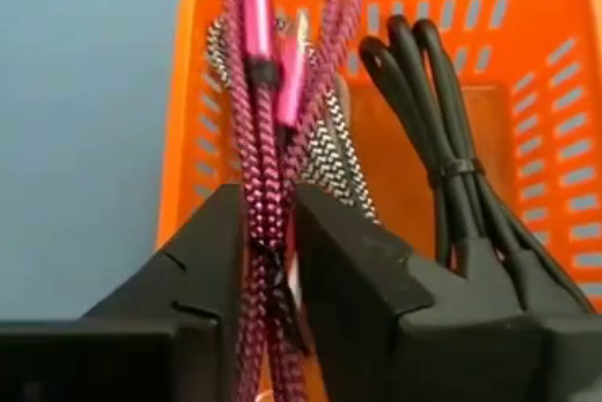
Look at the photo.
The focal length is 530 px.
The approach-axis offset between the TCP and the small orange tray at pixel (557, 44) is 2.0in.
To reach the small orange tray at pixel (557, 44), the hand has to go right.
